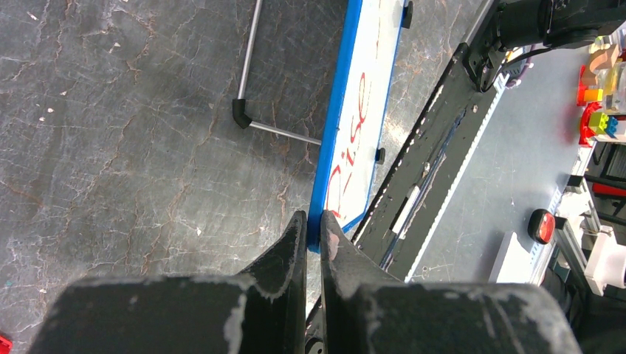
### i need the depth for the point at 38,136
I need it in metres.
Estimated at 0.202 metres.

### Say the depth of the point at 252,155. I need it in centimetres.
Estimated at 28.7 centimetres.

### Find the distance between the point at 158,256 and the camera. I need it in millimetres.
I'd estimate 253 millimetres.

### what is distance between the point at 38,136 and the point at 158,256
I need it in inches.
~4.5 inches

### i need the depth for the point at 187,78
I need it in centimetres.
I'd say 24.6 centimetres.

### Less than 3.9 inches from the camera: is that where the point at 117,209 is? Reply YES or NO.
NO.

